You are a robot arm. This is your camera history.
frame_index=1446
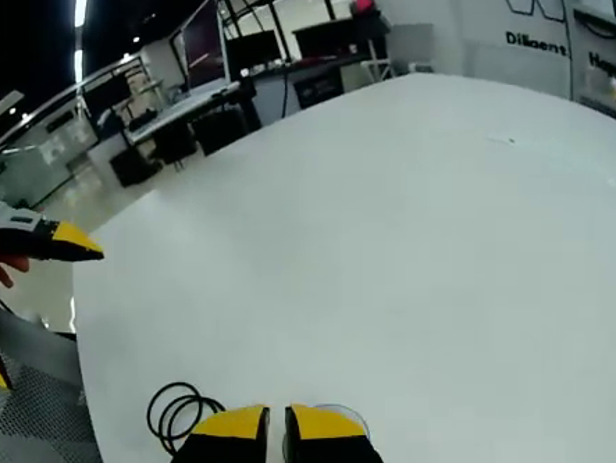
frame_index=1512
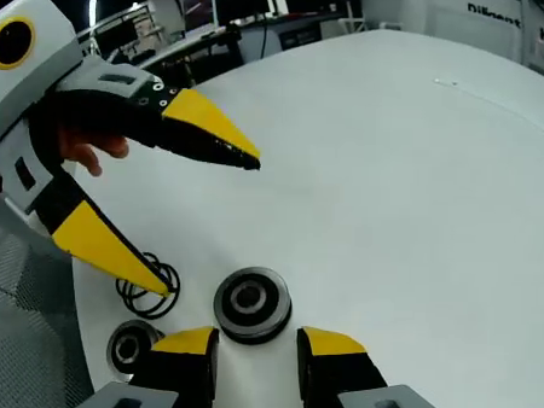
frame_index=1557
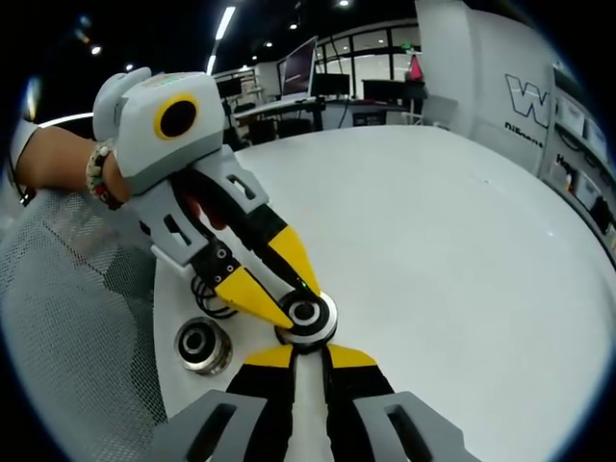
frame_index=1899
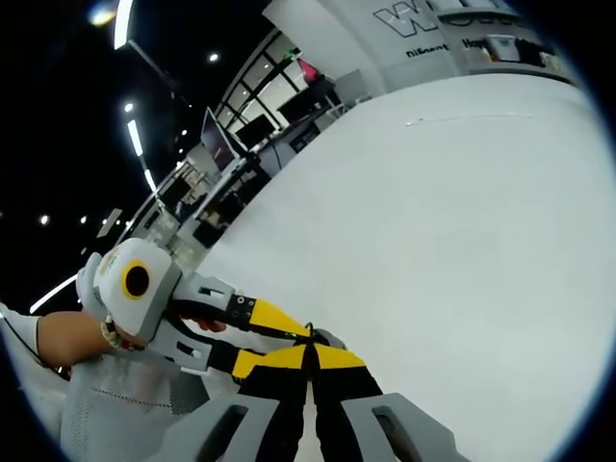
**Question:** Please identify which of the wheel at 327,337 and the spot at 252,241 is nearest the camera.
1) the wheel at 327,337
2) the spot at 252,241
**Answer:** 1)

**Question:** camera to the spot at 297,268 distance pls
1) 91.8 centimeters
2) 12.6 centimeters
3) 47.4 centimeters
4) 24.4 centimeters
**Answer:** 4)

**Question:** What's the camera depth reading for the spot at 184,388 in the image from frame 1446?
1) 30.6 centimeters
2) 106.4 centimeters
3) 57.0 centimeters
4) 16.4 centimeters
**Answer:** 4)

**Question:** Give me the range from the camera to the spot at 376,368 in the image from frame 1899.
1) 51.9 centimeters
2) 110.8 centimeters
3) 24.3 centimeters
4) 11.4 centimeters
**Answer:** 4)

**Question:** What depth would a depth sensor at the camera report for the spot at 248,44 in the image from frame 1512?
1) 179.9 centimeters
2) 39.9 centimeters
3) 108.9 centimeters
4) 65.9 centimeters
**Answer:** 1)

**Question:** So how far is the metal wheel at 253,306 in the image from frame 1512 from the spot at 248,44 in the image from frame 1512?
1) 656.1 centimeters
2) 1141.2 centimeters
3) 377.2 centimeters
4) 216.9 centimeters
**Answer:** 4)

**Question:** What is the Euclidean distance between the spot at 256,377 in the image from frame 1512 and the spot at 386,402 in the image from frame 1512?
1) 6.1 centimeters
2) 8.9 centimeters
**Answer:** 2)

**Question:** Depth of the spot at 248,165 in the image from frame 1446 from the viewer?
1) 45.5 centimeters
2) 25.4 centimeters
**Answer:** 1)

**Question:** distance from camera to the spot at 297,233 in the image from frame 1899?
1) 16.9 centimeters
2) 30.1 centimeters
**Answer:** 2)

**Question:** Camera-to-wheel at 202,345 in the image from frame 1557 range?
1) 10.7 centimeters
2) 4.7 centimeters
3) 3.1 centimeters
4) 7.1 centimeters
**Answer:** 1)

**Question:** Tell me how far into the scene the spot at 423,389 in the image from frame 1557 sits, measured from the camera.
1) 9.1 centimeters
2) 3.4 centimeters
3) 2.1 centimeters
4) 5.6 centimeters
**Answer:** 1)

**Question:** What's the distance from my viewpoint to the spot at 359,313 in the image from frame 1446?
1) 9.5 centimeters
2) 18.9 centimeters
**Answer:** 2)

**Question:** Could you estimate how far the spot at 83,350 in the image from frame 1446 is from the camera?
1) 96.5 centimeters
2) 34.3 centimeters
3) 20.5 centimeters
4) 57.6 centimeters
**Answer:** 3)

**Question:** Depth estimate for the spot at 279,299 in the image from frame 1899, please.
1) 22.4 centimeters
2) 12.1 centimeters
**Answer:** 1)

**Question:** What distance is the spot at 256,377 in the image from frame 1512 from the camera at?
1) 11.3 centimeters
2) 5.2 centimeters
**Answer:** 1)

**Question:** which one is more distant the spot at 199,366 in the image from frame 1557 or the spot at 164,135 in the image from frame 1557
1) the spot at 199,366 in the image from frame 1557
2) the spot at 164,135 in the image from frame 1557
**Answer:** 1)

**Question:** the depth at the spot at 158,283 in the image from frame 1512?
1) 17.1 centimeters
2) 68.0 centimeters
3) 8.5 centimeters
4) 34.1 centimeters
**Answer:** 3)

